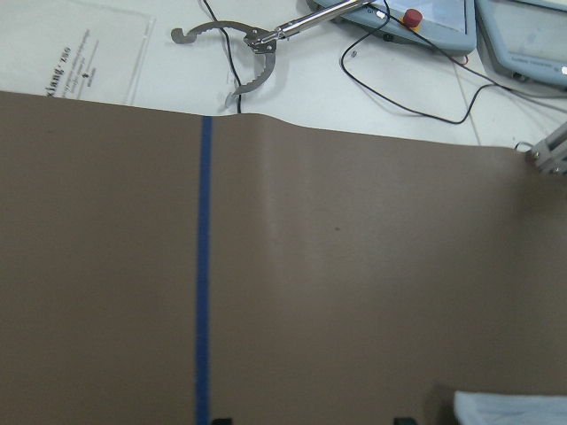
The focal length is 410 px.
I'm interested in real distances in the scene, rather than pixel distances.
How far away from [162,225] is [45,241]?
0.09 meters

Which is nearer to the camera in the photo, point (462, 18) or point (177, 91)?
point (177, 91)

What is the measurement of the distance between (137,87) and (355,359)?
0.42m

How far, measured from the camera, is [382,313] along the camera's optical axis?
34.8cm

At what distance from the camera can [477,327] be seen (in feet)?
1.18

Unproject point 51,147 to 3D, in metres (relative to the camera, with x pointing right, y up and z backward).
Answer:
(-0.200, 0.058, -0.354)

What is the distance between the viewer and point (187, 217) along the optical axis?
13.82 inches

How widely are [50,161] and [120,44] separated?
0.904 ft

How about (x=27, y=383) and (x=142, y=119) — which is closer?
(x=27, y=383)

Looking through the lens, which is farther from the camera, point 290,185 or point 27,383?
point 290,185

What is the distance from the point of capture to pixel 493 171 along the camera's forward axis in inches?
17.85

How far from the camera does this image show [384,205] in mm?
400

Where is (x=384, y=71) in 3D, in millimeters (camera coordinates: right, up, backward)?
(159, 228, -654)

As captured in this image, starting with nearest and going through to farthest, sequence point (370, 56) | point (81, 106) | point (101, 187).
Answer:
point (101, 187) → point (81, 106) → point (370, 56)

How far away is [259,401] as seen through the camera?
0.30 metres

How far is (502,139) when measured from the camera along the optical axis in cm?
63.7

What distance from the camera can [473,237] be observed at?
1.331ft

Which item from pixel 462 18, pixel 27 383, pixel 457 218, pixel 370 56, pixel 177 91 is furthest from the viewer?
pixel 462 18

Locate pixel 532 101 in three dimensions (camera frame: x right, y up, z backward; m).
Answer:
(0.423, 0.193, -0.698)

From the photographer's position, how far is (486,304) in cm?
37.3

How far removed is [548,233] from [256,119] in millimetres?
325

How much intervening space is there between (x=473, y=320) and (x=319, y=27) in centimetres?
51.6

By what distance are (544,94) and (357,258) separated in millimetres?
577
